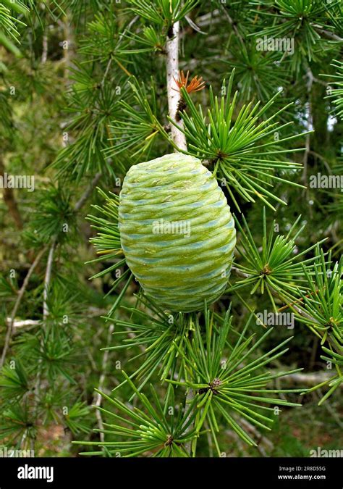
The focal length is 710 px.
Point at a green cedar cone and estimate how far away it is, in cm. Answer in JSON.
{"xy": [176, 231], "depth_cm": 40.9}
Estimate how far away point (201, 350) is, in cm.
41.4
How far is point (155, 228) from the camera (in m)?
0.41
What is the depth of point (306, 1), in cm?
53.1
